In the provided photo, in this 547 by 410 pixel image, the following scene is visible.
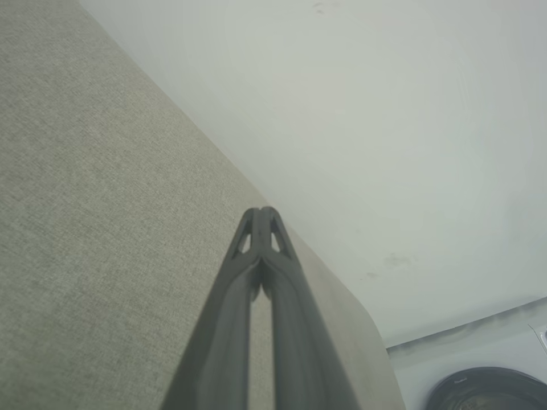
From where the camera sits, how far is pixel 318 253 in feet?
2.785

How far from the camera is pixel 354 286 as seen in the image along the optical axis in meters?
0.938

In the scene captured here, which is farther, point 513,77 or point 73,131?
point 513,77

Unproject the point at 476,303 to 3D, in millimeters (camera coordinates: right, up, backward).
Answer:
(721, -350, -988)

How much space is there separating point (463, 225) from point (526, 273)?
0.352 metres

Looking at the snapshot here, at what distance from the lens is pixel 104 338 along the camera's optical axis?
165 mm

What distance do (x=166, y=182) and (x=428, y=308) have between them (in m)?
1.065

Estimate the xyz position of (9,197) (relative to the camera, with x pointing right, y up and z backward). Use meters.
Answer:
(-0.152, 0.004, -0.155)

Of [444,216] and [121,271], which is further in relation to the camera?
[444,216]

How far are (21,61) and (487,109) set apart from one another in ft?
2.549

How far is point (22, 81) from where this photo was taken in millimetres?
195

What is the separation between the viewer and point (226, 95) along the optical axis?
1.922ft

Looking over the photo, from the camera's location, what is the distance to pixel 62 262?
164 millimetres

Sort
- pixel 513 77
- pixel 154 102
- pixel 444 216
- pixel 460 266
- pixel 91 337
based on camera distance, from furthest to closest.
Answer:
pixel 460 266
pixel 444 216
pixel 513 77
pixel 154 102
pixel 91 337

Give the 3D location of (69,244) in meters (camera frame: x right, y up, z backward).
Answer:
(-0.127, -0.025, -0.172)

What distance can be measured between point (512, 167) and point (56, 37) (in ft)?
2.981

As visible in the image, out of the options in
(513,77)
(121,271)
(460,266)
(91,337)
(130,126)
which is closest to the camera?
(91,337)

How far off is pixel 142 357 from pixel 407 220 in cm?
75.1

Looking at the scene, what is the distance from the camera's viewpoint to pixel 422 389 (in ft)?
3.549

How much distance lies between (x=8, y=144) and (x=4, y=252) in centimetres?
7.2

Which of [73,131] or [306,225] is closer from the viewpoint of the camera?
[73,131]

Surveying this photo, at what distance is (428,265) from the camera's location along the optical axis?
34.61 inches

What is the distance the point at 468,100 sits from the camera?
1.923ft
